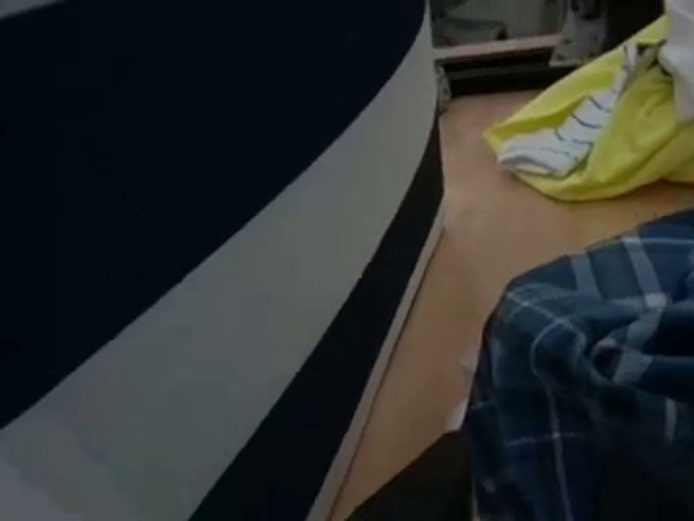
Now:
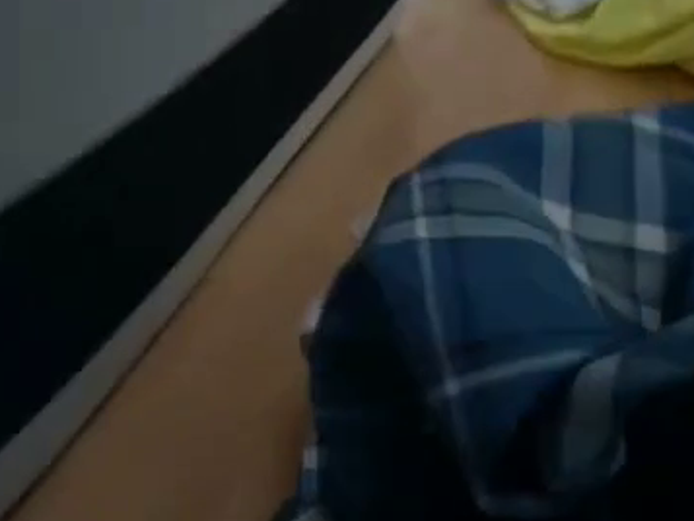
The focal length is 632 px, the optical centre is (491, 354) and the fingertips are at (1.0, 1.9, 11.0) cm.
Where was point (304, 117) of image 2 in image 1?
[403, 299]
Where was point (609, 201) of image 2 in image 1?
[623, 286]
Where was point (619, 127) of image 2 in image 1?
[615, 247]
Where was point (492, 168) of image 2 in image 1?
[547, 284]
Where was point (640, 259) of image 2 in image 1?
[651, 311]
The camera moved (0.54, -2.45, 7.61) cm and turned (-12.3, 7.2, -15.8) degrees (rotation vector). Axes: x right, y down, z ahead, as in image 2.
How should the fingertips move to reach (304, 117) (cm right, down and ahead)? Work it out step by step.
In image 1: (403, 299)
Lens distortion: small
Without the rotation = (403, 299) rotated by (12.3, -7.2, 15.8) degrees = (354, 120)
Parallax in x = 354 - 304 = 50 px
Pixels from centre = 354 - 491 = -137 px
Depth = (focal length * move right - pixels from centre * move ahead) / parallax = (632 * 0.54 - (-137) * 7.61) / 50 = (341.28 - (-1042.57)) / 50 = 1383.85 / 50 = 27.7 cm
Right of the camera = (x - centre x) * depth / focal length = (304 - 491) * 27.7 / 632 = -8.2 cm
Down from the camera = (y - centre y) * depth / focal length = (117 - 354) * 27.7 / 632 = -10.4 cm
From the fingertips = (right, down, depth) - fingertips = (-8.2, -10.4, 27.7) - (1.0, 1.9, 11.0) = (-9.2, -12.3, 16.7) cm
Between the fingers? no
